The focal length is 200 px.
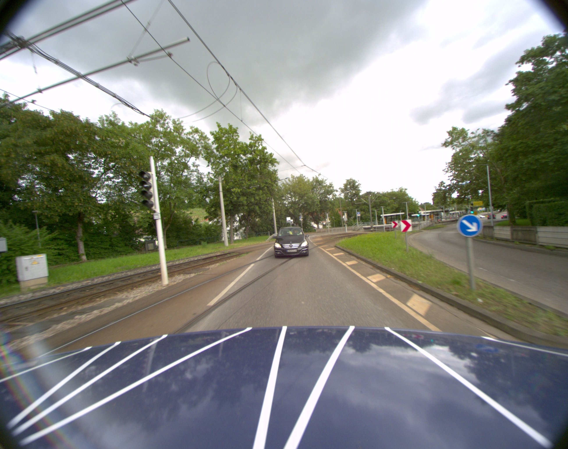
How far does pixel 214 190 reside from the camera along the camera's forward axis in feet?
71.1

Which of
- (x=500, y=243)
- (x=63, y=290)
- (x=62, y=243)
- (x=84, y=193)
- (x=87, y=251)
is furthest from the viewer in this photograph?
(x=87, y=251)

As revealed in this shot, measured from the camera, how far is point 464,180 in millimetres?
27237

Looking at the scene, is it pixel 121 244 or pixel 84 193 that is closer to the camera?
pixel 84 193

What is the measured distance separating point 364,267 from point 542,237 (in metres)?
8.73

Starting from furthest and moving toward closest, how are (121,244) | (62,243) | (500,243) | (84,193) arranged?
(121,244), (62,243), (84,193), (500,243)

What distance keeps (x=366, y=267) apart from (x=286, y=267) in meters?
3.51

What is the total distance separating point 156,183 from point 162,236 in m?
6.60

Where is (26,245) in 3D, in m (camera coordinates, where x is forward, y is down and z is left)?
(8.41, 0.80, 10.92)

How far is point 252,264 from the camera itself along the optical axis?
9.44 metres

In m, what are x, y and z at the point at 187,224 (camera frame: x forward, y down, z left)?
(28.35, -0.31, 13.92)

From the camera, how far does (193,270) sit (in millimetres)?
9804

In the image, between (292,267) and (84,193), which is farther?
(84,193)

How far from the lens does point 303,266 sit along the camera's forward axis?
9058 millimetres

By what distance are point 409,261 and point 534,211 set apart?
16.6 metres

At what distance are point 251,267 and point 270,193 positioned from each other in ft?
62.6

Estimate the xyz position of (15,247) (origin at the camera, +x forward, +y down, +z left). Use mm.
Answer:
(8030, 843, 10855)

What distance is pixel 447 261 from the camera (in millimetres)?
8645

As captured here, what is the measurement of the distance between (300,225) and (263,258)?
117ft

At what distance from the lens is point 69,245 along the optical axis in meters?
16.5

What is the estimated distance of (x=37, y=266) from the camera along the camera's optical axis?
725cm

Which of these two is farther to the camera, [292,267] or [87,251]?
[87,251]

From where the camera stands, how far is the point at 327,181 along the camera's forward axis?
52.0 metres
